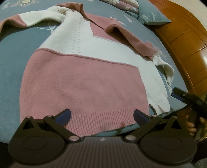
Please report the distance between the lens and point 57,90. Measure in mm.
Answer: 139 mm
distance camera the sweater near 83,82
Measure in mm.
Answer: 169 mm
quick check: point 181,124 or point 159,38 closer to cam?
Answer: point 181,124
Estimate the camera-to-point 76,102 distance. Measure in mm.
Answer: 148 mm
